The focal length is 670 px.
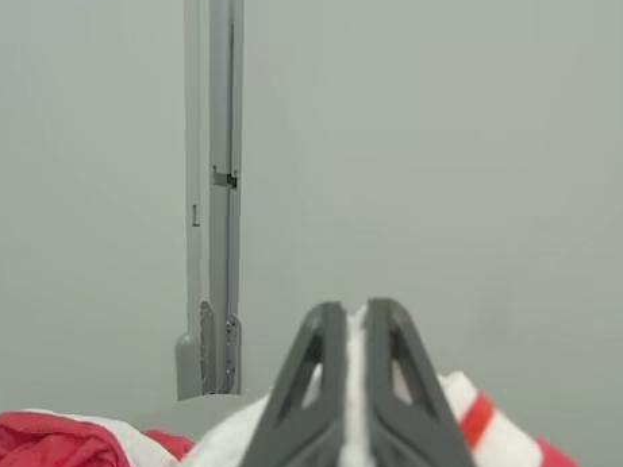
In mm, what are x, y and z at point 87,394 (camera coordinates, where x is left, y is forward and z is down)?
(331, 988, 241)

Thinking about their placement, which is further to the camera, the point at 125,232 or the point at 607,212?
the point at 125,232

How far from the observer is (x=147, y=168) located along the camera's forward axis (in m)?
0.99

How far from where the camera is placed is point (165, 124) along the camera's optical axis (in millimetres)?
1000

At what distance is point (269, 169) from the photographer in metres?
1.10

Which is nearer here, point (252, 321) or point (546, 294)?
point (546, 294)

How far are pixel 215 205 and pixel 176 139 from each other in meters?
0.18

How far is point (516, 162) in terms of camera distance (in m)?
0.80

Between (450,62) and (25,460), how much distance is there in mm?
649

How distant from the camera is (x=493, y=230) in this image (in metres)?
0.83

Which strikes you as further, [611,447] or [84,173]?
[84,173]

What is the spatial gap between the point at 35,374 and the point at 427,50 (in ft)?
2.25

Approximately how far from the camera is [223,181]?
1.17 m

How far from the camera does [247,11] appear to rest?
108.1 centimetres

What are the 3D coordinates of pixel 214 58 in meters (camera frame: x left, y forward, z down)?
(0.154, 1.088, -0.279)

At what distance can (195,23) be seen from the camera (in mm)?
1008

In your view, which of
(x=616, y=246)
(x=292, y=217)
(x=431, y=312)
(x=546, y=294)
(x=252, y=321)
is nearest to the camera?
(x=616, y=246)

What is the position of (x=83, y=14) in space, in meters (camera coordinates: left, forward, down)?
(0.291, 0.875, -0.281)

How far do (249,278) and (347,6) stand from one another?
48.6 centimetres

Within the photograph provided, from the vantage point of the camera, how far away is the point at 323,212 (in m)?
1.03

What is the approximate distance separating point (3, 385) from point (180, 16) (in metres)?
0.57

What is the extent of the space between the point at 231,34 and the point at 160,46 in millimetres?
170

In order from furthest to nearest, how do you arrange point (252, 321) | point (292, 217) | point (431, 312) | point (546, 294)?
point (252, 321) → point (292, 217) → point (431, 312) → point (546, 294)
